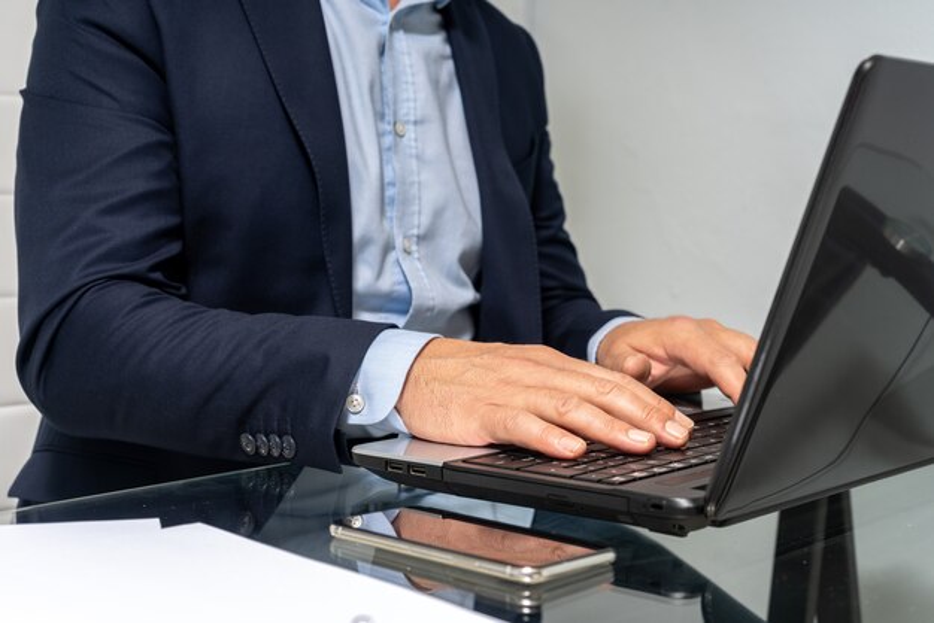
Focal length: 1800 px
**Question:** From this vantage point, how far off is the smartphone on desk (metres)? Round it. Answer in JSON.
**Answer:** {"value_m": 0.85}

**Question:** For this image, determine the depth of the laptop keyboard. Answer in metres. Round it. Answer in JSON.
**Answer:** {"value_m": 0.95}

**Question:** closer to camera: the surface at (872, 152) or the surface at (64, 82)? Answer in JSON.
**Answer:** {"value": "surface at (872, 152)"}

**Question:** So how far away from us is the surface at (205, 258) in this picture (metres)? Round it. Answer in JSON.
**Answer:** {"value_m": 1.28}

**Question:** What's the spatial distance between the surface at (872, 152) and the surface at (205, 258) (metres)? Round it. Answer in JSON.
**Answer:** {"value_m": 0.60}

**Question:** what's the real distance the laptop keyboard at pixel (616, 459) to the smartphone on desk at pixel (466, 547)
Answer in metres. Round it. Answer in JSON.
**Answer:** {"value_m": 0.13}

